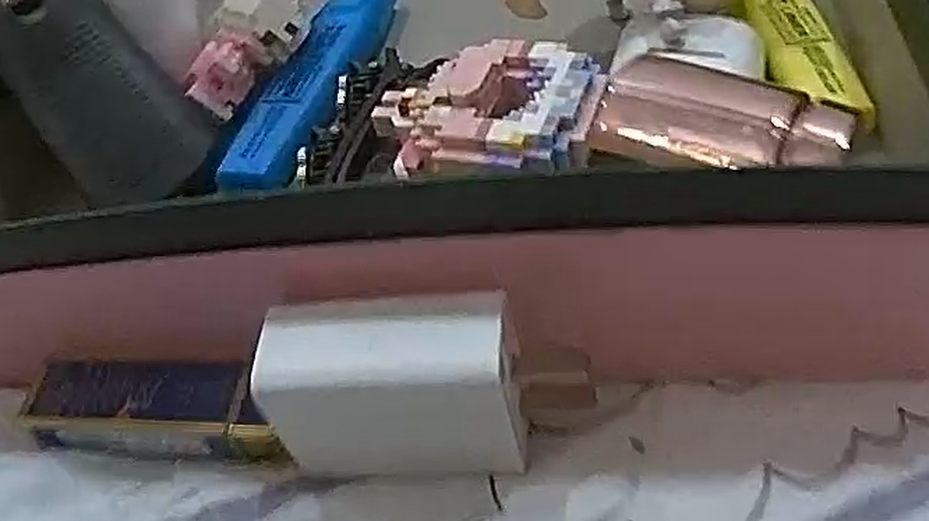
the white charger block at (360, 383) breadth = 5.2 centimetres
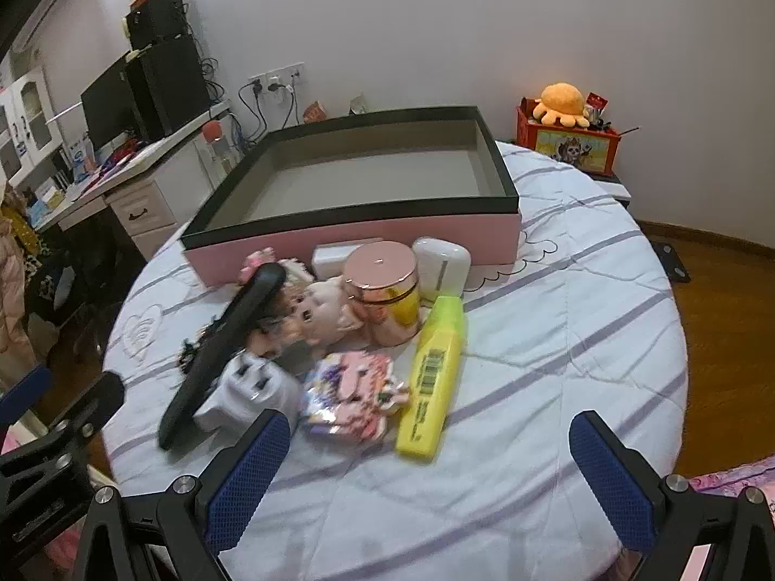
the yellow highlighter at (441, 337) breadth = 2.5 centimetres
